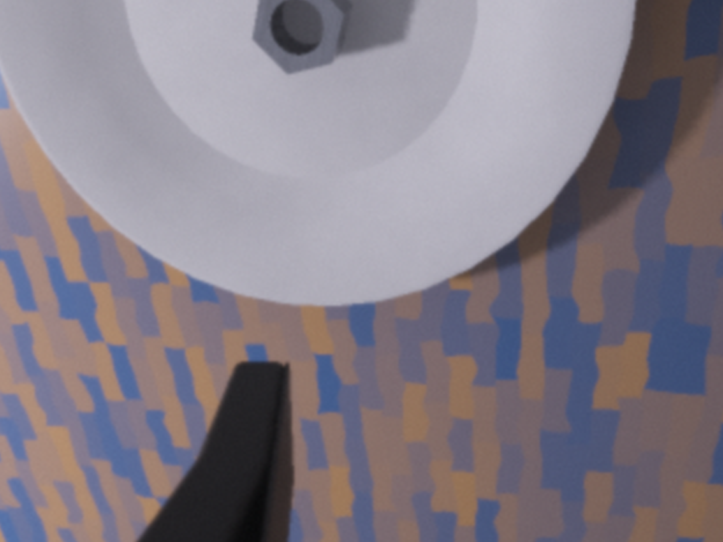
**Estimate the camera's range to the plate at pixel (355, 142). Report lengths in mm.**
It's roughly 322 millimetres from the lens.

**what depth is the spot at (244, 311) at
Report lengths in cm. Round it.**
I'd estimate 38 centimetres.

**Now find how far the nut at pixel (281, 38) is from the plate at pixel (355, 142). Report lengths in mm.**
approx 52 millimetres

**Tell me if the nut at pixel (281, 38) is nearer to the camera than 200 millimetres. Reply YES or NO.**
NO

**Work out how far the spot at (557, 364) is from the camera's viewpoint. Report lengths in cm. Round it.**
The spot at (557, 364) sits about 36 centimetres away.

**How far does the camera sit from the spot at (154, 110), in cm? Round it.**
33 centimetres from the camera.

